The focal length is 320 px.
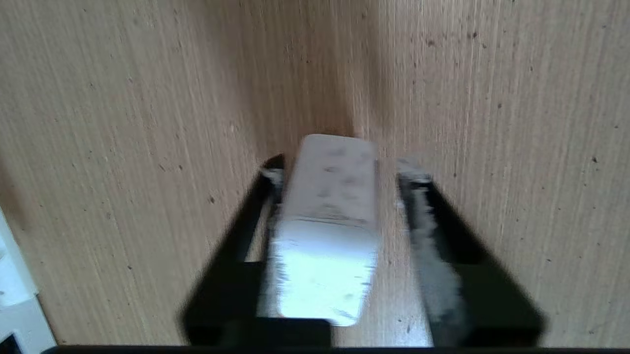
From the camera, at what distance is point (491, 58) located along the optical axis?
0.13m

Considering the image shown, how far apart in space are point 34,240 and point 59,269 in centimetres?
2.1

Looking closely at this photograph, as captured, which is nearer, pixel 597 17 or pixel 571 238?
pixel 597 17

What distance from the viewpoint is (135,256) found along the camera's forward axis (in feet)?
0.59

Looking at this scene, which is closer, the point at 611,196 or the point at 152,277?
the point at 611,196

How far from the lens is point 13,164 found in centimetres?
16.5

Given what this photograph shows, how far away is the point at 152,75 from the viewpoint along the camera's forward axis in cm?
14.3

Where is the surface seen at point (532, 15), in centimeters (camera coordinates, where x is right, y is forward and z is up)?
(8.4, 12.3, 6.4)

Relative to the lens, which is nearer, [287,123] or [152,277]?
[287,123]

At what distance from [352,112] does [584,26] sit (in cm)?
9.5

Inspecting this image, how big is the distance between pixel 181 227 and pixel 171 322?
2.66 inches

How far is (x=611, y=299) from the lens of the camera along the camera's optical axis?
163mm

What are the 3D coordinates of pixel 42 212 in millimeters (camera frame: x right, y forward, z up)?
(-151, 174, -17)

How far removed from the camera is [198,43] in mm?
137

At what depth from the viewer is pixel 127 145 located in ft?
0.51

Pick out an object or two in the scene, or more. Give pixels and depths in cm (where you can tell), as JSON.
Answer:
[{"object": "desk", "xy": [123, 148], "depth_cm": 15.7}, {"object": "adapter", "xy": [327, 231]}]

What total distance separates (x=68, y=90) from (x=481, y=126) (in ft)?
0.62

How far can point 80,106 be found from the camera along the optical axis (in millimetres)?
150
